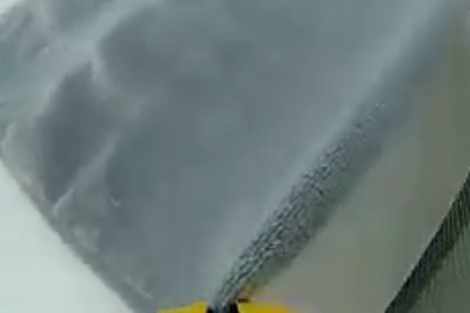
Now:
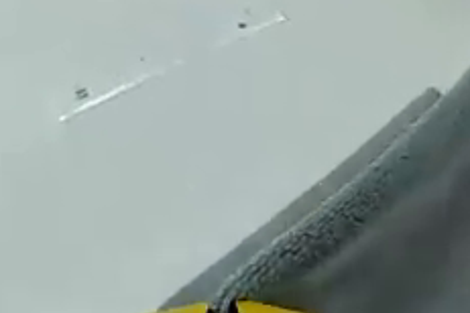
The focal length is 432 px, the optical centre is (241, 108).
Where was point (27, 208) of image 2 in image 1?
out of view
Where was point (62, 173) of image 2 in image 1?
out of view
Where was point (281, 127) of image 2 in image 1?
out of view
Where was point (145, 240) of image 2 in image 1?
out of view
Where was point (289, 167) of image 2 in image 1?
out of view
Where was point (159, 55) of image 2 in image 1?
out of view
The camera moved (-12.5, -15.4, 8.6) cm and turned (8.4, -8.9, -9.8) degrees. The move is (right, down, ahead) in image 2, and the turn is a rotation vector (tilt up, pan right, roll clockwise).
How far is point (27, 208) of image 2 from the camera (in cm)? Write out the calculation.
Same point in image 1: out of view, so can't triangulate
Depth ≈ 32.6 cm
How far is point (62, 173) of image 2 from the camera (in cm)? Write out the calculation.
Same point in image 1: out of view, so can't triangulate
Depth ≈ 35.3 cm
